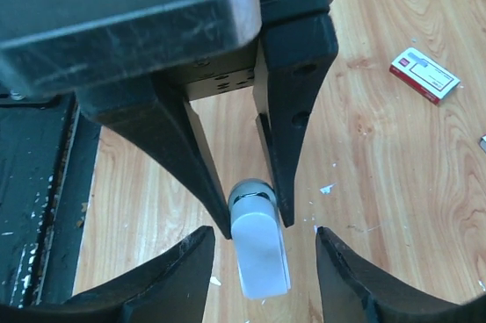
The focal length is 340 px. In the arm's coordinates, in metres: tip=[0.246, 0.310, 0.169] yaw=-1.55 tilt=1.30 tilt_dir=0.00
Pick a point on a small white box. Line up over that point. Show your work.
Small white box: at (417, 69)
Going straight down, the gripper lands at: (263, 235)
Error right in the picture ≈ 0.168 m
Error up in the picture ≈ 0.236 m
Picture right, in the arm's axes = (cos(yaw), sin(yaw)) = (cos(-1.55), sin(-1.55)) = (0.021, -1.000)
Picture up, in the arm's axes = (-sin(yaw), cos(yaw)) = (1.000, 0.021)
Move = error right * picture right + error up * picture up = 0.168 * (0.021, -1.000) + 0.236 * (1.000, 0.021) = (0.240, -0.163) m
New position = tip + move = (0.246, 0.310) + (0.240, -0.163) = (0.486, 0.147) m
Length of the move = sqrt(0.240^2 + (-0.163)^2) = 0.290 m
Lined up before the move (within 0.02 m)? 0.290 >= 0.02, so no
